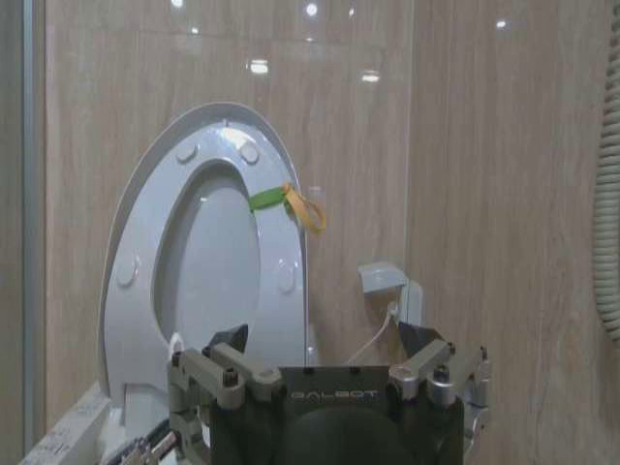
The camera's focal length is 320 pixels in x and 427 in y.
The depth at point (83, 117) is 93.3 centimeters.
The distance from point (83, 117) to point (328, 292) is 84.3 centimeters.
The distance from the camera to point (552, 274) is 39.5 centimeters.
The camera is separated from point (133, 359) by 59.1 centimeters.
In this image, the depth of point (328, 292) is roughly 97.6 centimeters.
The straight-line distance between point (552, 274) and point (417, 33) is 71.0 centimeters.
